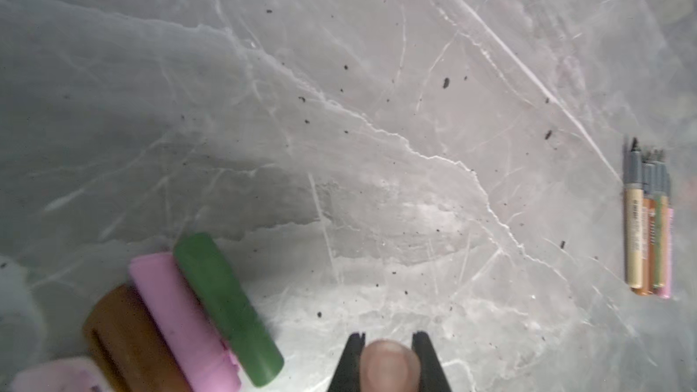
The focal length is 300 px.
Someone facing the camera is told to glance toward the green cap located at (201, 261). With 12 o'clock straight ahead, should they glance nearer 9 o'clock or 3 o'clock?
3 o'clock
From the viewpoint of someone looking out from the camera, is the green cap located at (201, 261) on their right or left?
left
